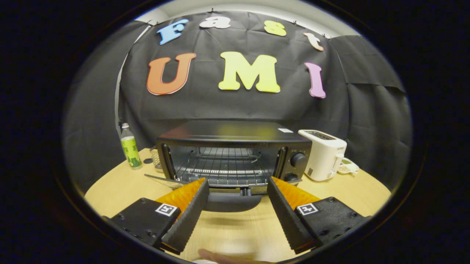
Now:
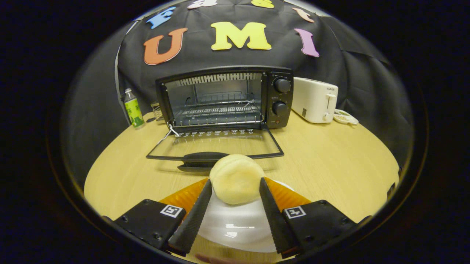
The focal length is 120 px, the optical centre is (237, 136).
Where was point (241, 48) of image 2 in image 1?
[250, 90]
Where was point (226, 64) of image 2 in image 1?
[232, 108]
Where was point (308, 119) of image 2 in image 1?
[313, 178]
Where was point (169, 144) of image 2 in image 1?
hidden
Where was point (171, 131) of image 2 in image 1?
hidden
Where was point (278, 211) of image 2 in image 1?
on the gripper
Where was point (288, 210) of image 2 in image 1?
on the gripper
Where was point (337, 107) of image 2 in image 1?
hidden
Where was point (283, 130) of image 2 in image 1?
hidden
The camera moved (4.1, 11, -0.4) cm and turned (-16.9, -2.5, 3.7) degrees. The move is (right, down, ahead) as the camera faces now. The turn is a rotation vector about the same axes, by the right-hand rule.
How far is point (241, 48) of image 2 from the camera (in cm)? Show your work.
Match in image 1: (250, 90)
Lens distortion: too large to triangulate
Depth by eye ≈ 47.6 cm
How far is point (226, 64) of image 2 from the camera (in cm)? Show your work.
Match in image 1: (232, 108)
Lens distortion: too large to triangulate
Depth by eye ≈ 51.8 cm
